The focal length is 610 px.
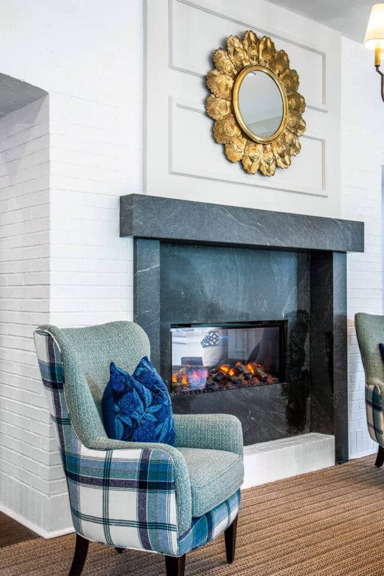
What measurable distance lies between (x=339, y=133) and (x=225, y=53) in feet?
3.52

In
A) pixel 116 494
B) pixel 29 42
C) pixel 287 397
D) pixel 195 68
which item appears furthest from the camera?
pixel 287 397

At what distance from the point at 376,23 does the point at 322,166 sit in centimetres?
164

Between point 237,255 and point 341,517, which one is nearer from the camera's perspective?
point 341,517

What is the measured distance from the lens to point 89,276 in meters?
2.98

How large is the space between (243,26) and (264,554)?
2.90 metres

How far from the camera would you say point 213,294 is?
361cm

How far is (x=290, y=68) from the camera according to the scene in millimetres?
3863

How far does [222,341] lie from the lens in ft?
12.3

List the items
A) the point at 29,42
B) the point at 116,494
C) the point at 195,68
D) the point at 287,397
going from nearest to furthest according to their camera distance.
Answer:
the point at 116,494 < the point at 29,42 < the point at 195,68 < the point at 287,397

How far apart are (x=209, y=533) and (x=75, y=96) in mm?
2054

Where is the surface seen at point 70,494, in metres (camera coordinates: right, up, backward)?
(-0.45, -0.77, -2.25)

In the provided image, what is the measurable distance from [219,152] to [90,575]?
230 centimetres

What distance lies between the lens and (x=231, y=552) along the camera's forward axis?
2.48 metres

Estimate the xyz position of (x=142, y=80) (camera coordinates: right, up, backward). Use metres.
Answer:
(-0.26, 1.09, -3.20)

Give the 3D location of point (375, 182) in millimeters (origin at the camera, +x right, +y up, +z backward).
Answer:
(1334, 768, -4402)

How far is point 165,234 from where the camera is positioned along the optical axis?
3.12 meters

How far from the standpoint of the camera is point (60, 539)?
2.76 meters

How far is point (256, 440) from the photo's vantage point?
12.6 ft

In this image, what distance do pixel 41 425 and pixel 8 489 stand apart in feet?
1.69

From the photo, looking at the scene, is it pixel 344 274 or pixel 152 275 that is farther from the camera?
pixel 344 274

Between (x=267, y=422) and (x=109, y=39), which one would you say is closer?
(x=109, y=39)

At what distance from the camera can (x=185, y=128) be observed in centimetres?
335
